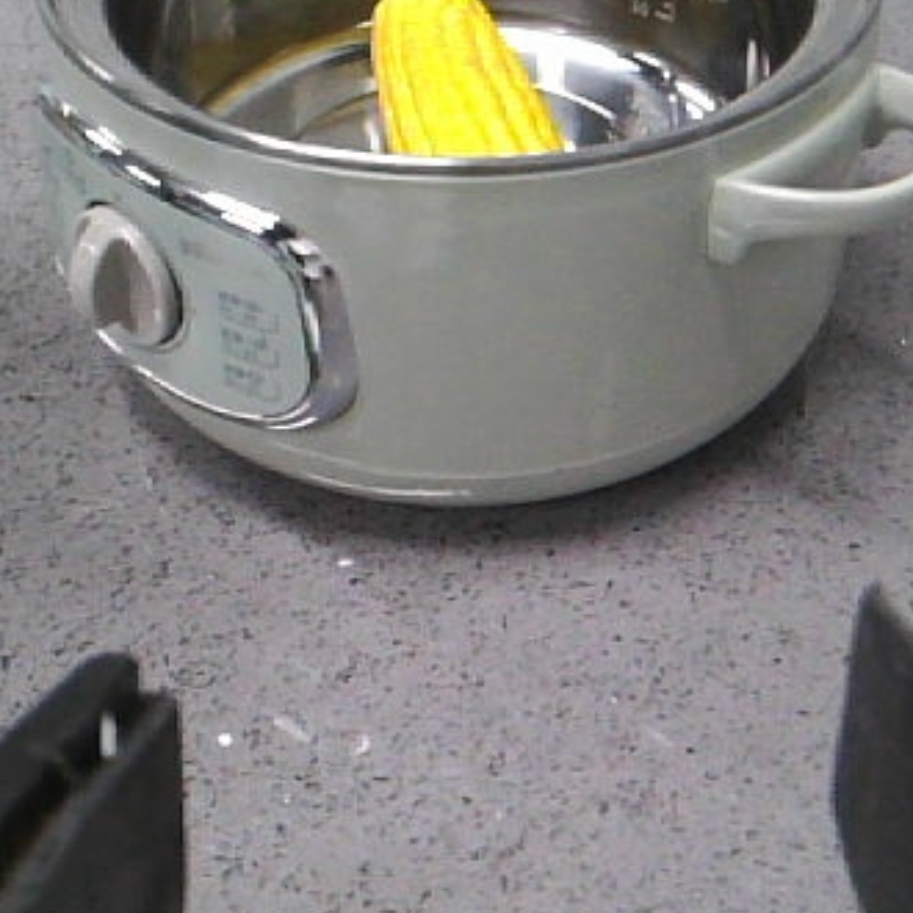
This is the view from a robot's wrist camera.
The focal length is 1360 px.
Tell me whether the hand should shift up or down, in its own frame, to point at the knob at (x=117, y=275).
For pointing at the knob at (x=117, y=275), the required vertical shift in the end effector's frame is down.
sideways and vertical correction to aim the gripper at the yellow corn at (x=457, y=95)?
1.1 cm left and 0.5 cm up, then it's aligned.
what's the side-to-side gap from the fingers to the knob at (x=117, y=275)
For the knob at (x=117, y=275): 9.7 cm left.
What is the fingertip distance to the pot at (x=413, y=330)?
22.0 cm, roughly.
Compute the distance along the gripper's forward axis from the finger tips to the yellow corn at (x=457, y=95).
It's 30.8 cm.
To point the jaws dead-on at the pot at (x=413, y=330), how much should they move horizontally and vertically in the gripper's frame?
The in-plane displacement from the gripper axis to the pot at (x=413, y=330) amounts to 2.0 cm left and 3.7 cm down.
